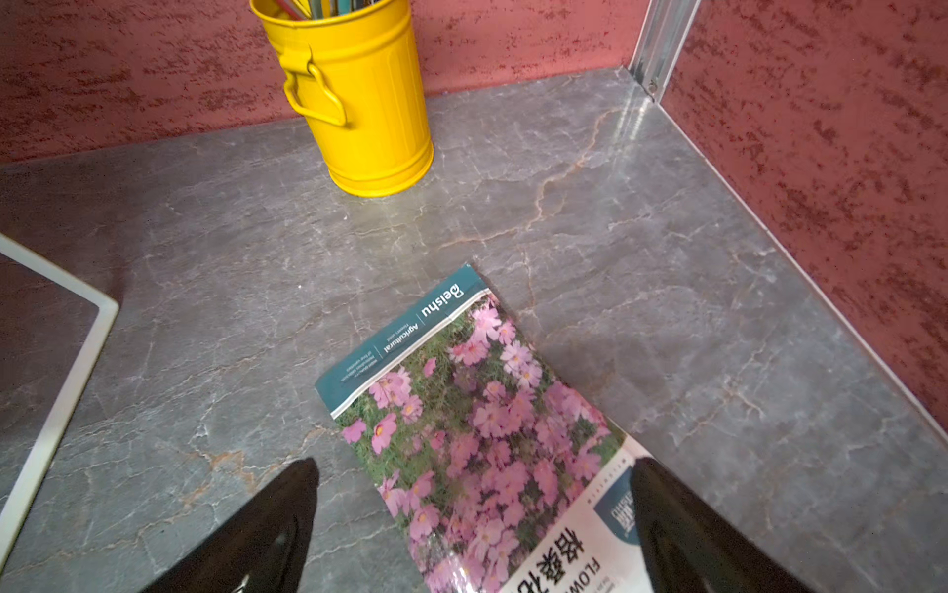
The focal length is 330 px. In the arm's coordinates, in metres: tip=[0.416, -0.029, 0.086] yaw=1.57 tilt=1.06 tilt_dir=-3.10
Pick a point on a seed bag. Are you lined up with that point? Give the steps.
Seed bag: at (498, 464)
Going straight down, the gripper lands at: (480, 500)
Gap right in the image ≈ 0.009 m
Gap up in the image ≈ 0.014 m
Image right, in the arm's axes = (cos(yaw), sin(yaw)) = (cos(1.57), sin(1.57)) = (0.001, 1.000)
Image up, in the arm's axes = (-sin(yaw), cos(yaw)) = (-1.000, 0.001)
Move = gap right × image right + gap up × image up = 0.009 × (0.001, 1.000) + 0.014 × (-1.000, 0.001) = (-0.014, 0.009) m
Target = tip + move = (0.416, -0.029) + (-0.014, 0.009) = (0.402, -0.020) m
Length of the move = √((-0.014)² + 0.009²) = 0.017 m
Lined up (within 0.02 m)? 0.017 < 0.02, so yes
